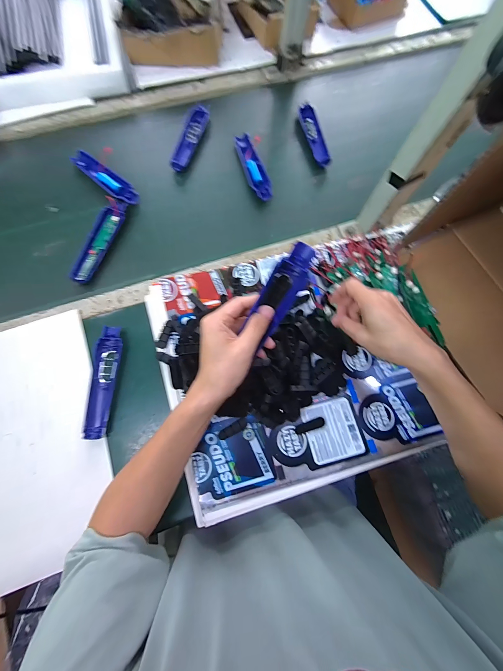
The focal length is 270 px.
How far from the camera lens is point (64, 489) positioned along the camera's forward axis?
40.1cm

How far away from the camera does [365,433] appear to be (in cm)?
42.6

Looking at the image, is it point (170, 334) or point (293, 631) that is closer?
point (293, 631)

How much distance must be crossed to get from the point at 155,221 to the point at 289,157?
0.32 m

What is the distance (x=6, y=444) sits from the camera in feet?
1.35

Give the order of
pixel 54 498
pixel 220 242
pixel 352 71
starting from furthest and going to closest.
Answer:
pixel 352 71 > pixel 220 242 > pixel 54 498

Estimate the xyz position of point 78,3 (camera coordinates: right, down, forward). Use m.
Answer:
(-0.402, -0.770, 0.636)

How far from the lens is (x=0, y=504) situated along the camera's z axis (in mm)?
392

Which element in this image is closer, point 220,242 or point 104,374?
point 104,374

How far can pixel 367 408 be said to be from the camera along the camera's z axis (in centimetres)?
43.6

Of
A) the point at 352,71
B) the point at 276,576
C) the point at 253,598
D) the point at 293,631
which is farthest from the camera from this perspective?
the point at 352,71

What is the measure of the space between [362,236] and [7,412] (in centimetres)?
65.2

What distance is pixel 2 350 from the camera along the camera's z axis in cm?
45.1

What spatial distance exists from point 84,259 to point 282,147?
47.3 cm

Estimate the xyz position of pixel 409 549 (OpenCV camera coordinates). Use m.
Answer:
(0.457, 0.618, 0.791)

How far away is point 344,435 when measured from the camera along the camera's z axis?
1.385 feet

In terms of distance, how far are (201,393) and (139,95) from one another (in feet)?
2.30

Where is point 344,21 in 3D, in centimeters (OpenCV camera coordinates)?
(23.2, -78.9, 68.8)

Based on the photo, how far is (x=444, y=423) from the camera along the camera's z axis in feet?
1.10

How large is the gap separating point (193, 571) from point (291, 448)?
191 mm

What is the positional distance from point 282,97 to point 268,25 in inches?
5.05

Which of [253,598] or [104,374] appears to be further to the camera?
[104,374]

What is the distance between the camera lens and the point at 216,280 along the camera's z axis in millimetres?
485
